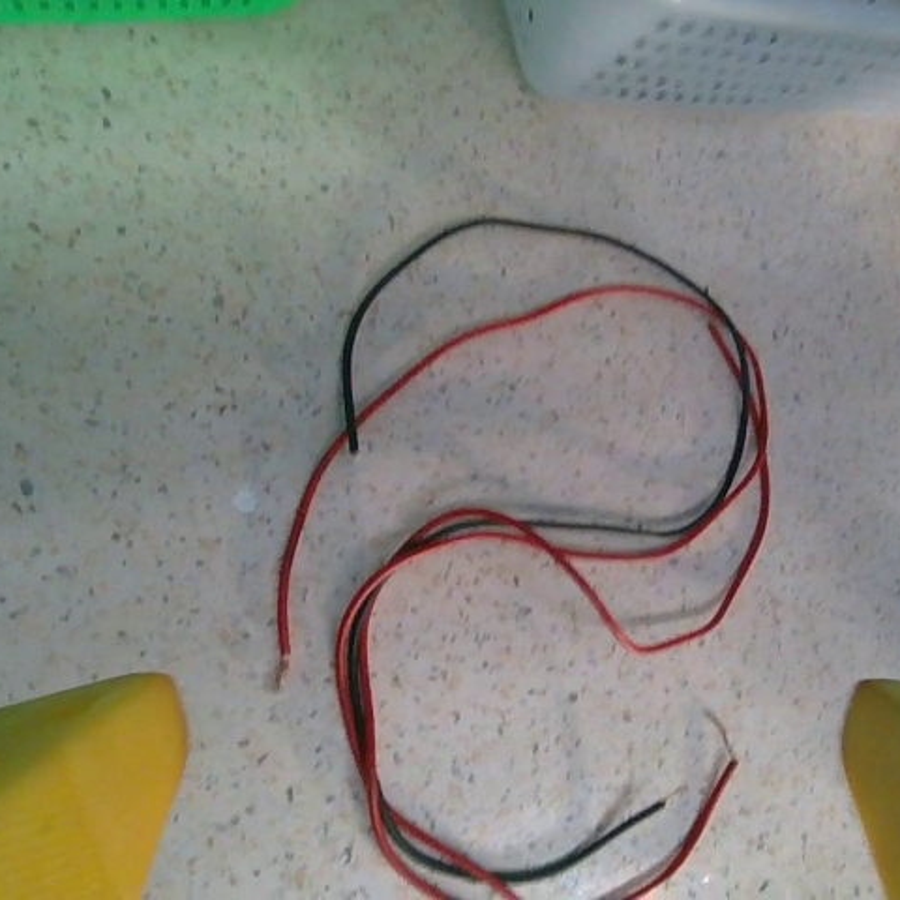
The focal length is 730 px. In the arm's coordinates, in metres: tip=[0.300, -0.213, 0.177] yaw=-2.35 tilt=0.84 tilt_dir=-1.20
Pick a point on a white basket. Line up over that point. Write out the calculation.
White basket: pixel (885, 57)
Spot straight below the gripper: (305, 678)
Error right in the picture ≈ 0.209 m
Error up in the picture ≈ 0.253 m
Picture right, in the arm's axes = (cos(yaw), sin(yaw)) = (cos(-2.35), sin(-2.35)) = (-0.703, -0.711)
Picture up, in the arm's axes = (-sin(yaw), cos(yaw)) = (0.711, -0.703)
Move = error right × picture right + error up × picture up = 0.209 × (-0.703, -0.711) + 0.253 × (0.711, -0.703) = (0.033, -0.326) m
New position = tip + move = (0.300, -0.213) + (0.033, -0.326) = (0.333, -0.539) m
Distance to move = √(0.033² + (-0.326)²) = 0.328 m
Lined up to begin with (within 0.02 m)? 0.328 ≥ 0.02, so no
